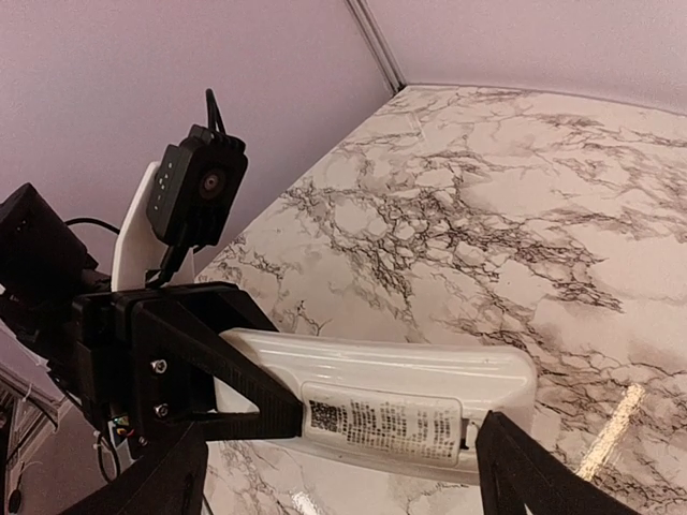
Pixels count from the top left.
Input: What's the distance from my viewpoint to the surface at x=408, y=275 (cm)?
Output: Maybe 38.4 cm.
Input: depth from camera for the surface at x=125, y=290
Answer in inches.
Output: Maybe 6.2 in.
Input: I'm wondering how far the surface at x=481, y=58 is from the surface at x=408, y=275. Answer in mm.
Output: Somewhere around 451 mm.
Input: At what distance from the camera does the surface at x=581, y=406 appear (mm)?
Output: The depth is 214 mm.
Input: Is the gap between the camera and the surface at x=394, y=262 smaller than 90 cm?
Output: Yes.
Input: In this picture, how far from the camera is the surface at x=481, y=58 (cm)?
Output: The camera is 56.2 cm from the surface at x=481, y=58.
